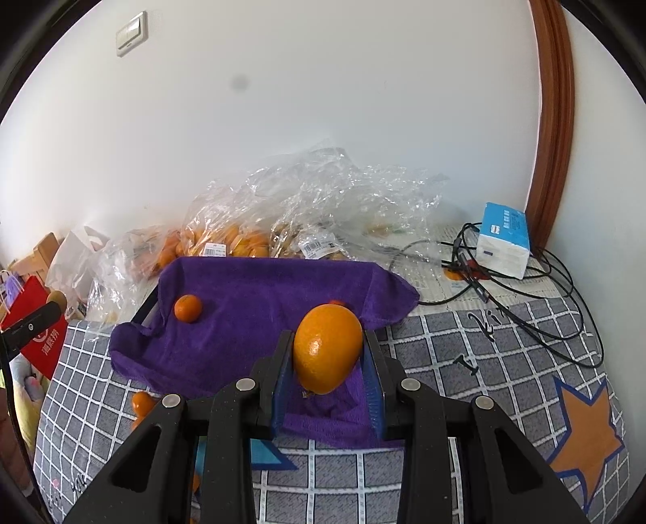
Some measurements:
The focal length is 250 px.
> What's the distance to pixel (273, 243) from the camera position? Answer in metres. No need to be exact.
0.39 m
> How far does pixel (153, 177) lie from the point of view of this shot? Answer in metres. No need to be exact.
0.41 m
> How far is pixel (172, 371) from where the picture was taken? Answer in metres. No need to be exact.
0.24 m
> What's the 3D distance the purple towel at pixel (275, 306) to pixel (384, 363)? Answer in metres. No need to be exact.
0.24 m
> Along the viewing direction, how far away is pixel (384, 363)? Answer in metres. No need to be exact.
0.09 m
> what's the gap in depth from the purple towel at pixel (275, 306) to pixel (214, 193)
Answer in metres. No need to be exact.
0.06 m
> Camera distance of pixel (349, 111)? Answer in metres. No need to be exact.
0.34 m
